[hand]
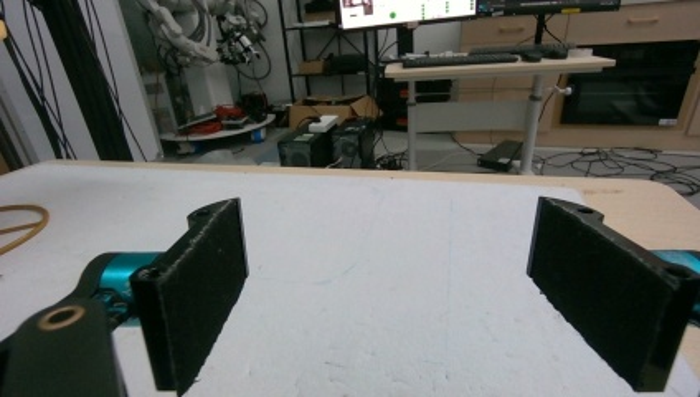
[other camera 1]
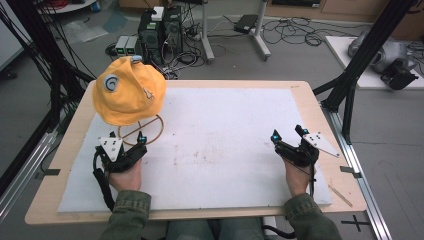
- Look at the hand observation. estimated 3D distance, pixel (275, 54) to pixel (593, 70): 276cm
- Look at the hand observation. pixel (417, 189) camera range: 40cm
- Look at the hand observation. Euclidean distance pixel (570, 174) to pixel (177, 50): 279cm
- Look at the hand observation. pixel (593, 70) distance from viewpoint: 128cm
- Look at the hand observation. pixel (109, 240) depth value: 35cm
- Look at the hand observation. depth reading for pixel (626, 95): 219cm
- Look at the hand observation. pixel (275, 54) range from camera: 336cm
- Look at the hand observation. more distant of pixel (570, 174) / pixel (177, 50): pixel (177, 50)
